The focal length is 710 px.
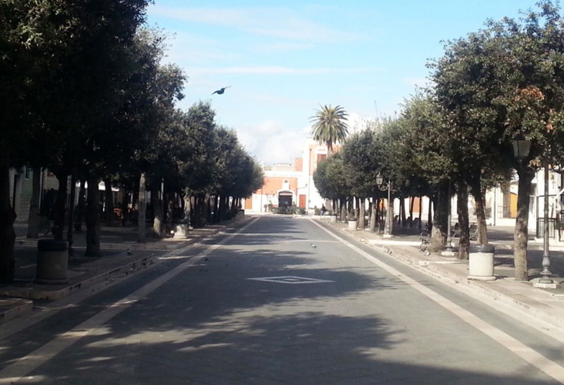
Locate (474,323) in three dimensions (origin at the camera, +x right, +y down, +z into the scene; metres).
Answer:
(3.46, 2.35, 12.77)

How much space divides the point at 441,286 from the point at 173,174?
2132 cm

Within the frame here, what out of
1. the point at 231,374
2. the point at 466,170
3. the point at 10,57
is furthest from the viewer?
the point at 466,170

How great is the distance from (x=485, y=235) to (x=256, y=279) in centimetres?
929

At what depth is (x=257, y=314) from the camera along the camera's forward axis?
42.5 feet

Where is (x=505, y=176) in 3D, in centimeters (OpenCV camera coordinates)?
(870, -61, 2773)

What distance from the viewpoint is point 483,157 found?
20062 mm

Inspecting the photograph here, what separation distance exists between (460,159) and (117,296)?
426 inches

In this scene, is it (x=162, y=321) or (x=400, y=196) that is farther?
(x=400, y=196)

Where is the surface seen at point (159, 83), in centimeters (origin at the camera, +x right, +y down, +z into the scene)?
(-473, -422, 2753)

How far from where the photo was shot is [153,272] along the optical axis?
21.2 metres

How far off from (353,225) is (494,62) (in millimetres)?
42275

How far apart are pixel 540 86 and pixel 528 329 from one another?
718 cm

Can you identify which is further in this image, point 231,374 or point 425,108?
point 425,108

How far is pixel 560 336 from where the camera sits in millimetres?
11828

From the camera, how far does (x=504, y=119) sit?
18.2 meters

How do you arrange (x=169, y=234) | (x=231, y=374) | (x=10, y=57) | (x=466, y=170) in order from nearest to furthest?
(x=231, y=374) → (x=10, y=57) → (x=466, y=170) → (x=169, y=234)

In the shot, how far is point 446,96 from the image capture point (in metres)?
19.0

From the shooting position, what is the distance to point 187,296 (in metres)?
15.4

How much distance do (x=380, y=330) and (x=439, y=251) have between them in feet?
66.6

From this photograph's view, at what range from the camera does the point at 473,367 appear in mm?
9062

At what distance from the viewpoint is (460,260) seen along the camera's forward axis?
88.8 ft
